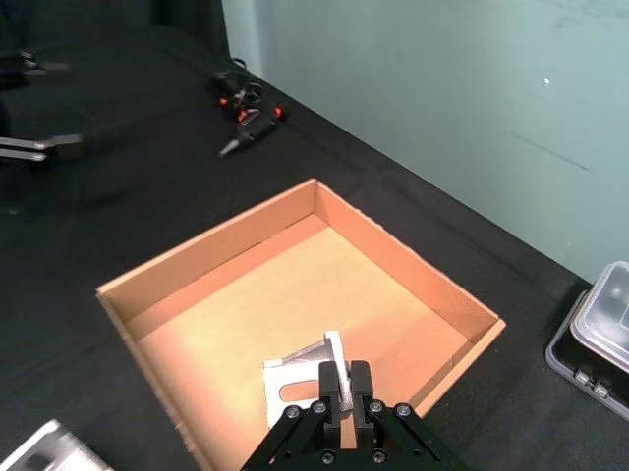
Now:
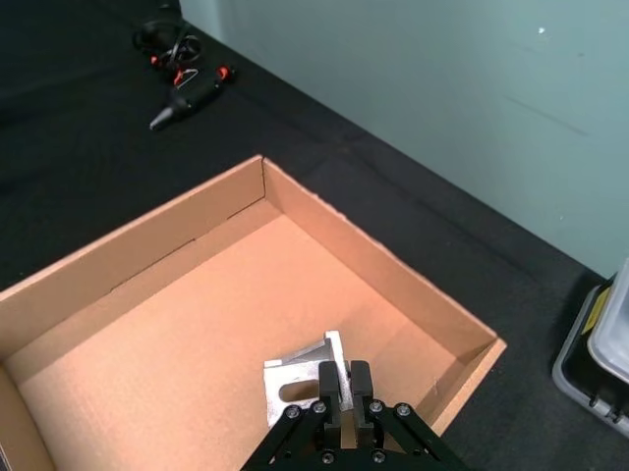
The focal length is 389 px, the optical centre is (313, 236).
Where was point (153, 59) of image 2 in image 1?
[223, 101]
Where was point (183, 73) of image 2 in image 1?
[246, 112]
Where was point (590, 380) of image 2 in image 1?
[575, 358]
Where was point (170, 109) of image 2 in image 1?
[237, 141]
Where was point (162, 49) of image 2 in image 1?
[228, 93]
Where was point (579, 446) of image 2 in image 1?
[564, 409]
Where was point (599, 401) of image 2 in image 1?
[580, 373]
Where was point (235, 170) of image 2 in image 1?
[295, 189]
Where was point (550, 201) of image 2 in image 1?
[561, 229]
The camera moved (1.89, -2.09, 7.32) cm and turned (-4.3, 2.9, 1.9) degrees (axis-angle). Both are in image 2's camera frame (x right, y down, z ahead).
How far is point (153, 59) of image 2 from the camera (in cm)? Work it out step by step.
In image 1: (223, 101)
Lens distortion: small
With the camera's turn undone = (223, 101) rotated by (4.3, -2.9, -1.9) degrees = (194, 69)
Parallax in x = 194 − 153 = 41 px
Pixels from centre = 194 − 313 = -119 px
Depth = (focal length × move right − pixels from centre × move ahead) / parallax = (389 × 1.89 − (-119) × 7.32) / 41 = (735.21 − (-871.08)) / 41 = 1606.29 / 41 = 39.2 cm
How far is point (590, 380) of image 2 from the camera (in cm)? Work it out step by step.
In image 1: (575, 358)
Lens distortion: small
With the camera's turn undone = (575, 358) rotated by (4.3, -2.9, -1.9) degrees = (546, 315)
Parallax in y = 315 − 380 = -65 px
Pixels from centre = 315 − 236 = 79 px
Depth = (focal length × move down − pixels from centre × move ahead) / parallax = (389 × (-2.09) − 79 × 7.32) / (-65) = (-813.01 − 578.28) / (-65) = -1391.29 / (-65) = 21.4 cm
